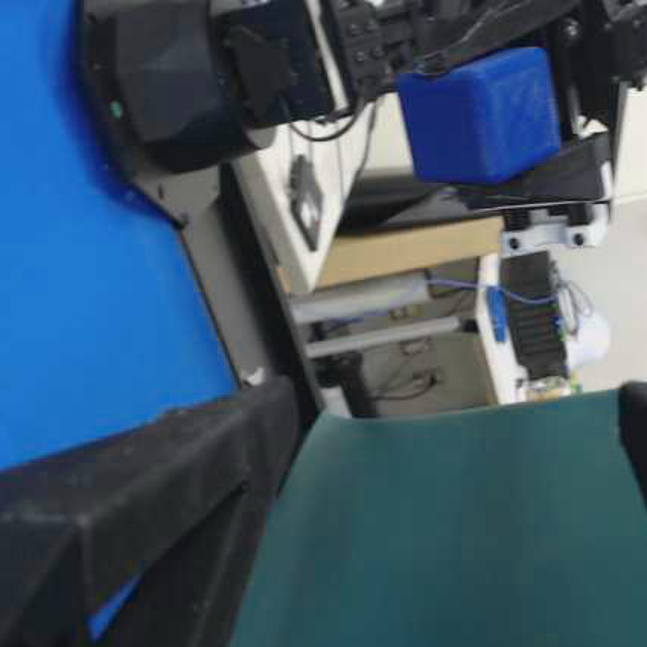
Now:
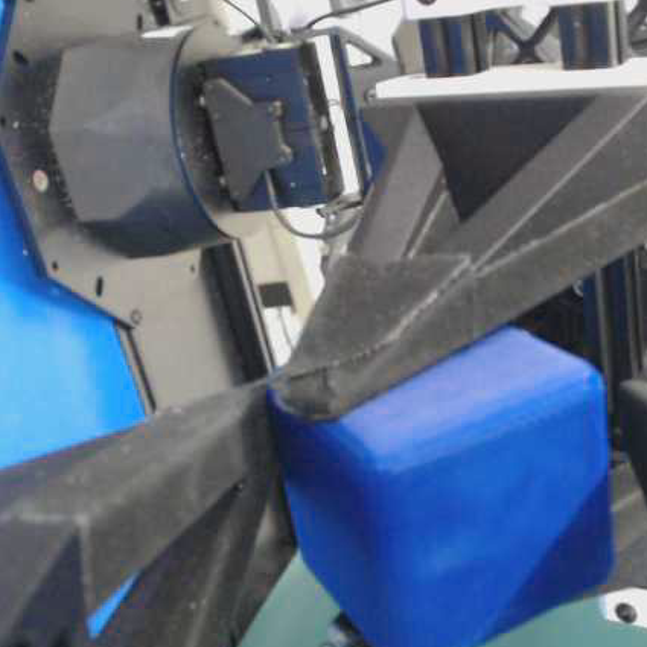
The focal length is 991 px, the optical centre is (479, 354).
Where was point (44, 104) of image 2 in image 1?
[111, 52]
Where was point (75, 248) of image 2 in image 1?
[142, 163]
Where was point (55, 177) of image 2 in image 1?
[125, 107]
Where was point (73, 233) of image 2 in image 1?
[140, 151]
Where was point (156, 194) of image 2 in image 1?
[201, 114]
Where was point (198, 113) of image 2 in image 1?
[225, 52]
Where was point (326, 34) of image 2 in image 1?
out of view
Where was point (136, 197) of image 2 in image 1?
[185, 118]
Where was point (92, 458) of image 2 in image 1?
on the gripper
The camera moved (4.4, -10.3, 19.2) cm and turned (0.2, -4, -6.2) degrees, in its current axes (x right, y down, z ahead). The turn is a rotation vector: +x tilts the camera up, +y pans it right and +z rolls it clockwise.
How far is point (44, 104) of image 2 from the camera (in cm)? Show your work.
Match in image 1: (111, 52)
Lens distortion: small
Corrected for the turn = (111, 52) rotated by (-0.2, 4, 6.2) degrees = (222, 29)
Disparity in x = 222 - 44 = 178 px
Pixels from centre = 222 - 479 = -257 px
Depth = (focal length * move right - pixels from centre * move ahead) / disparity = (991 * 4.4 - (-257) * 19.2) / 178 = (4360.4 - (-4934.4)) / 178 = 9294.8 / 178 = 52.2 cm
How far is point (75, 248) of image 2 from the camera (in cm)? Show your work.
Match in image 1: (142, 163)
Lens distortion: small
Corrected for the turn = (142, 163) rotated by (-0.2, 4, 6.2) degrees = (239, 140)
Disparity in x = 239 - 75 = 164 px
Pixels from centre = 239 - 479 = -240 px
Depth = (focal length * move right - pixels from centre * move ahead) / disparity = (991 * 4.4 - (-240) * 19.2) / 164 = (4360.4 - (-4608)) / 164 = 8968.4 / 164 = 54.7 cm
